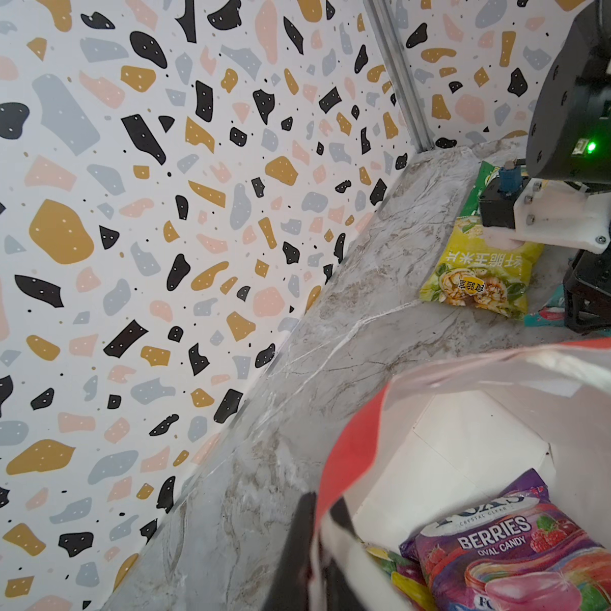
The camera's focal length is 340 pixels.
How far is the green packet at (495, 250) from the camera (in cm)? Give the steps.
Physical size ≈ 11.2 cm
Edge pixels: (453, 230), (531, 268)
Size in the image = √((531 - 453)² + (268 - 230)²) = 87 px
Depth = focal length × physical size / size in the image = 340 × 11.2 / 87 = 43.8 cm
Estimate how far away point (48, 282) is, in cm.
39.2
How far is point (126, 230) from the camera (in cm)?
43.6
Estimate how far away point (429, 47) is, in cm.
63.4
